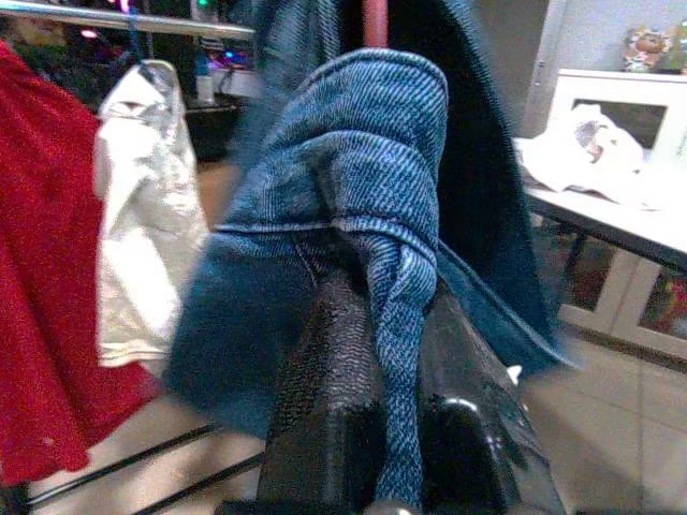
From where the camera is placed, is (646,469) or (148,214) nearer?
(148,214)

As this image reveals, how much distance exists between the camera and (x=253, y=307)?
109 mm

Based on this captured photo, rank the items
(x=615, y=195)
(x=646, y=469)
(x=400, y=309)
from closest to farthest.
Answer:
(x=400, y=309), (x=615, y=195), (x=646, y=469)

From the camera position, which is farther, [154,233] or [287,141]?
[154,233]

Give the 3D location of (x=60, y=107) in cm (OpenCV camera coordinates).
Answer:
(-41.4, -21.8, 63.4)

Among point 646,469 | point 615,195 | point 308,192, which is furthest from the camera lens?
point 646,469

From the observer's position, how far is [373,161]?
0.077 meters

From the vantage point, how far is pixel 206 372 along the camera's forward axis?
11.6 cm

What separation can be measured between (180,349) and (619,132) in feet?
2.451

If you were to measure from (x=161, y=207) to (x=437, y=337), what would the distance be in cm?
64.2

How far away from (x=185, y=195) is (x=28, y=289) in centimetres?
24.2

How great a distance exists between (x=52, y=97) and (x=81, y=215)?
171mm

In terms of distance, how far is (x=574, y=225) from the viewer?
55.0 centimetres

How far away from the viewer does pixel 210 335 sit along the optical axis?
0.370 ft

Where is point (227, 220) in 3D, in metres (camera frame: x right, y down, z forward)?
(-0.029, -0.009, 0.108)

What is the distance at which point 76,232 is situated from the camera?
63.7 cm

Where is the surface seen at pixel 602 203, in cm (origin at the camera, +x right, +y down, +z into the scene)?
(34.9, -7.5, 59.8)

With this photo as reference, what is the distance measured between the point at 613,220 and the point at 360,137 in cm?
55.1

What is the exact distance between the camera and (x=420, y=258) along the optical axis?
71 millimetres

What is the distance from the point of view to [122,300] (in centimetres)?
59.3

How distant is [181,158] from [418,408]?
0.731 m

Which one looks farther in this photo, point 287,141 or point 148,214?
point 148,214

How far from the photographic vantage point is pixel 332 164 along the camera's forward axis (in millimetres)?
84
